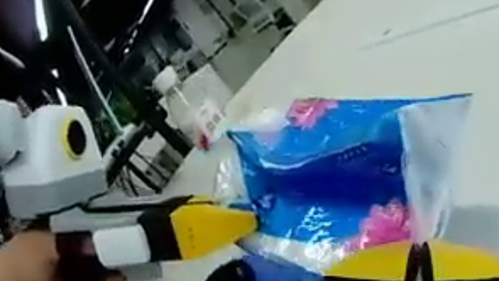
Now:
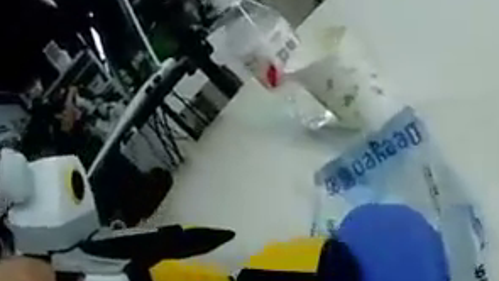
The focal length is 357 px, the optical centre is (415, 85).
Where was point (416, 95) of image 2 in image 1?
hidden
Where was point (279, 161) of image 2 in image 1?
hidden
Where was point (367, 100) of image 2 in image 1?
hidden
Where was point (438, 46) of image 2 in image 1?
hidden
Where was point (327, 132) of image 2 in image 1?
hidden
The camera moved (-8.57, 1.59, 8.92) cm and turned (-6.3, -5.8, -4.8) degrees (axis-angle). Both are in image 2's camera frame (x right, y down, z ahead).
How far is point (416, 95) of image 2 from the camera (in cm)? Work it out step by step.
In image 1: hidden, so can't triangulate
Estimated depth ≈ 31.5 cm
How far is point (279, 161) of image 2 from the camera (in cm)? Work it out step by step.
In image 1: hidden, so can't triangulate
Estimated depth ≈ 35.5 cm
